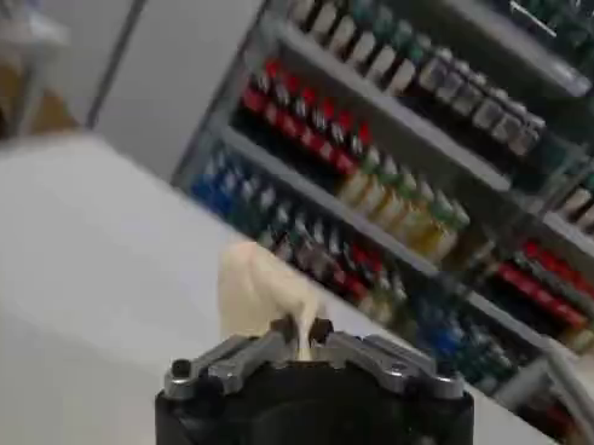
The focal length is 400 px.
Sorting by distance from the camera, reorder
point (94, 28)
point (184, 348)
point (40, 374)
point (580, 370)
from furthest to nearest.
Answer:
point (94, 28) > point (580, 370) > point (184, 348) > point (40, 374)

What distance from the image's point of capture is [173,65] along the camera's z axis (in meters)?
1.884

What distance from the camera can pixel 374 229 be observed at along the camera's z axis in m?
1.358

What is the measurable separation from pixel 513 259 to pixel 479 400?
35.91 inches

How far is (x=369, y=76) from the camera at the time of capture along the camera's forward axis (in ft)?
4.167

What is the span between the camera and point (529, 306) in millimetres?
1475

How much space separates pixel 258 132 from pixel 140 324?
1060 mm

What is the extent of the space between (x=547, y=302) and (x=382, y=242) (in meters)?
0.624

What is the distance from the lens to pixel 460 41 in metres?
1.463

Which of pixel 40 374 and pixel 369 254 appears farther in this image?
pixel 369 254

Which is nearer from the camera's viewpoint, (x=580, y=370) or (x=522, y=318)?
(x=580, y=370)

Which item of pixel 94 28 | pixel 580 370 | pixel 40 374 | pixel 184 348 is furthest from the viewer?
pixel 94 28

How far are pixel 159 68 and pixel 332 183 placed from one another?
3.645ft

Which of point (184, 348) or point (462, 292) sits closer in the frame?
point (184, 348)

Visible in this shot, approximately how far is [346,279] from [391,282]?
197 millimetres

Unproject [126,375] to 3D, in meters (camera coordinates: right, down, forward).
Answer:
(-0.136, 0.122, 0.309)

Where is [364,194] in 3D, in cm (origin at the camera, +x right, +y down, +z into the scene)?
(22.5, -9.5, 135.4)

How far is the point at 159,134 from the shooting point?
200.3 cm

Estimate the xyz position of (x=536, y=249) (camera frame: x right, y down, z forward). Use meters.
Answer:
(0.849, 0.097, 1.453)

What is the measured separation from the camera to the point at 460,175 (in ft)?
5.226

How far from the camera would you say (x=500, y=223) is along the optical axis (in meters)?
1.269

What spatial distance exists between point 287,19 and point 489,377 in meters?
1.435

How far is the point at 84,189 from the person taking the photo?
468 millimetres
